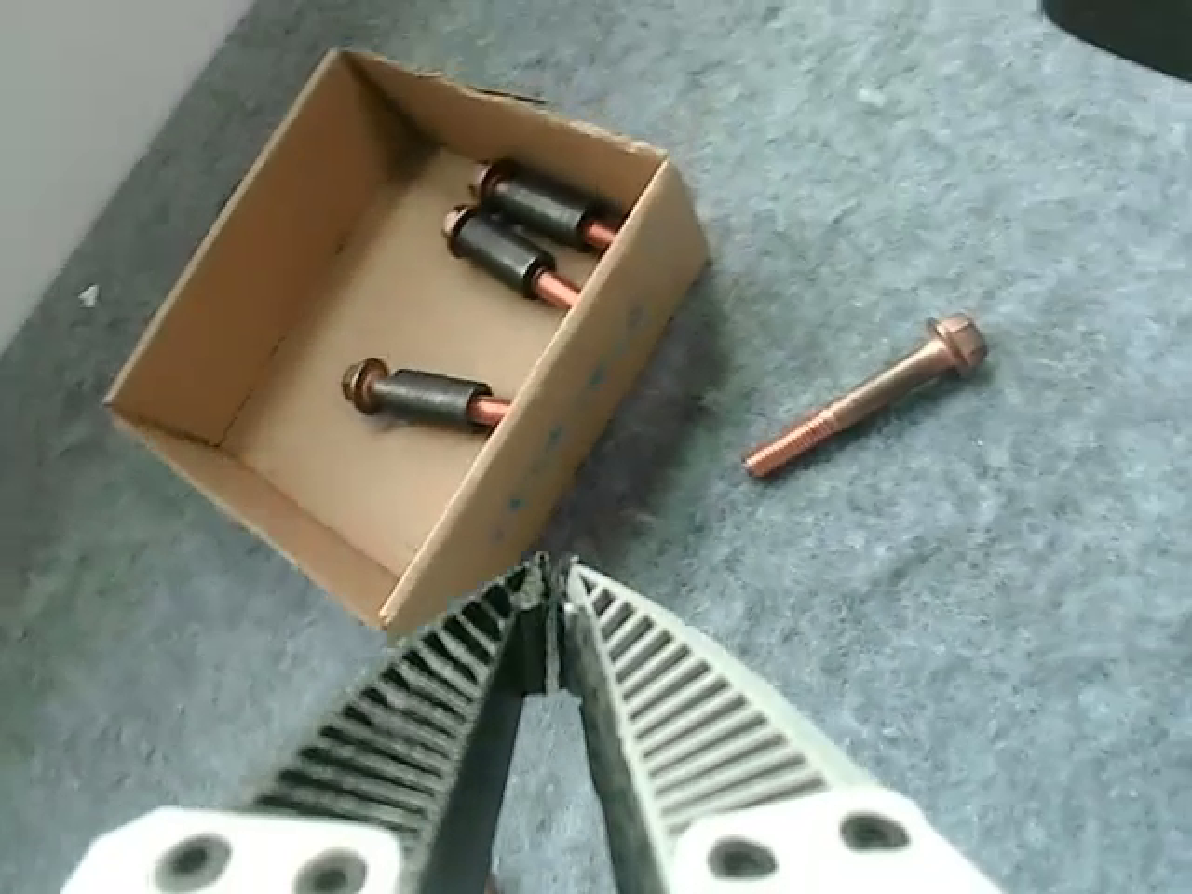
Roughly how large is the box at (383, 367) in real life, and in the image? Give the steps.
Real span: about 15.9 cm
Edge pixels: (271, 542), (548, 112)
Apparent span = sqrt((548 - 271)^2 + (542 - 112)^2) = 511 px
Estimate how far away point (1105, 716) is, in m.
0.209
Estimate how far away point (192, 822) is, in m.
0.074
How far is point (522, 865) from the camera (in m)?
0.250
